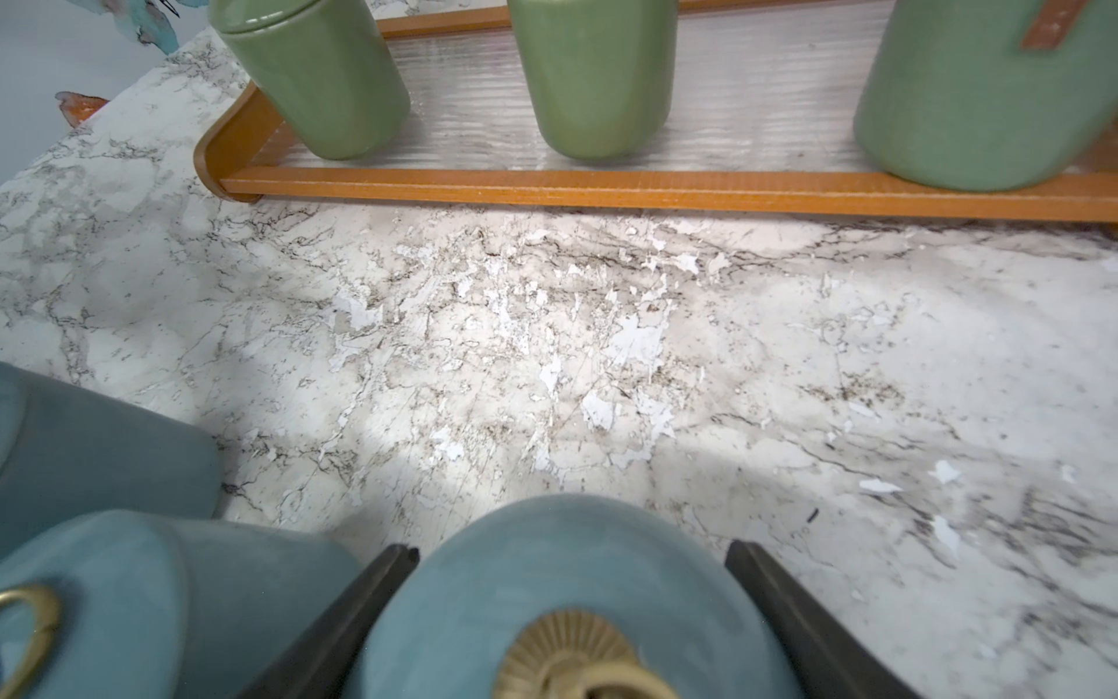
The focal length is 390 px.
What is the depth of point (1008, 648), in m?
0.113
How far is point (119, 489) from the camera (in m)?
0.140
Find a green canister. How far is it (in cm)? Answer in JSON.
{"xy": [595, 47], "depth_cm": 16.1}
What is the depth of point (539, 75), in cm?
17.9
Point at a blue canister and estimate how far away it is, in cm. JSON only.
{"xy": [114, 472], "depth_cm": 13.9}
